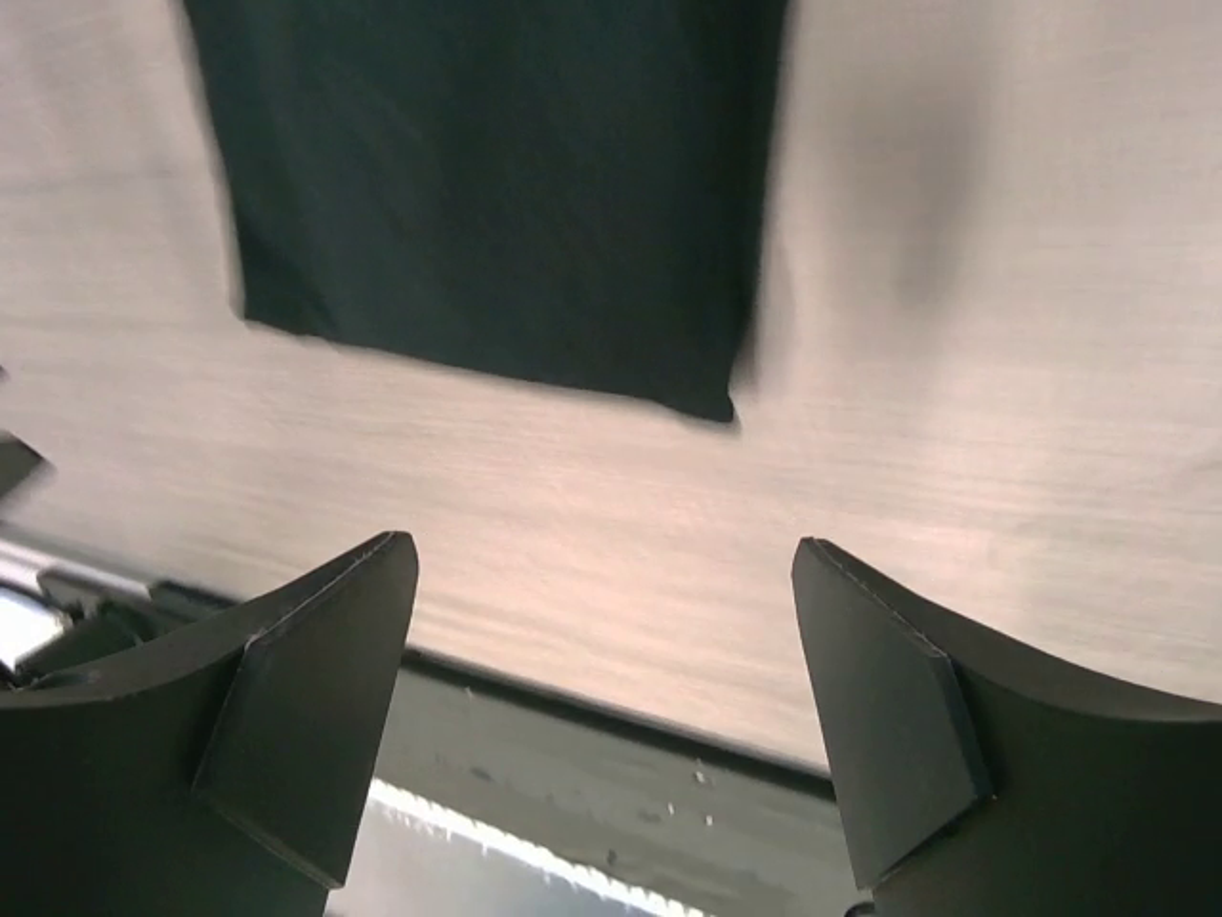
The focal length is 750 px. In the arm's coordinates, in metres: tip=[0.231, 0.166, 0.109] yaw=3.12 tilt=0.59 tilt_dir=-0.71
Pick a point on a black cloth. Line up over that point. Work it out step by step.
Black cloth: at (489, 186)
Going straight down, the gripper lands at: (752, 380)
Gap right in the image ~ -0.077 m
Gap up in the image ~ 0.052 m
Image right, in the arm's axes = (cos(yaw), sin(yaw)) = (cos(3.12), sin(3.12)) = (-1.000, 0.022)
Image up, in the arm's axes = (-sin(yaw), cos(yaw)) = (-0.022, -1.000)
Move = gap right * image right + gap up * image up = -0.077 * (-1.000, 0.022) + 0.052 * (-0.022, -1.000) = (0.076, -0.054) m
Target = tip + move = (0.231, 0.166) + (0.076, -0.054) = (0.307, 0.112) m
Length of the move = sqrt(0.076**2 + (-0.054)**2) = 0.093 m
Lined up before the move (within 0.02 m)? 0.093 >= 0.02, so no
